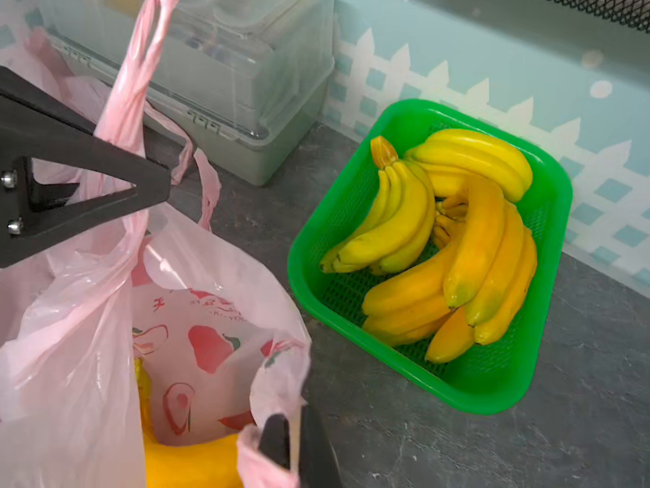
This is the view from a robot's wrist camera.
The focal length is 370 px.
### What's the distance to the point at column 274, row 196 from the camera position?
0.577 metres.

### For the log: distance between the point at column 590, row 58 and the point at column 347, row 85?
0.331 metres.

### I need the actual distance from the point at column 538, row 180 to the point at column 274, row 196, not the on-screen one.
0.380 metres.

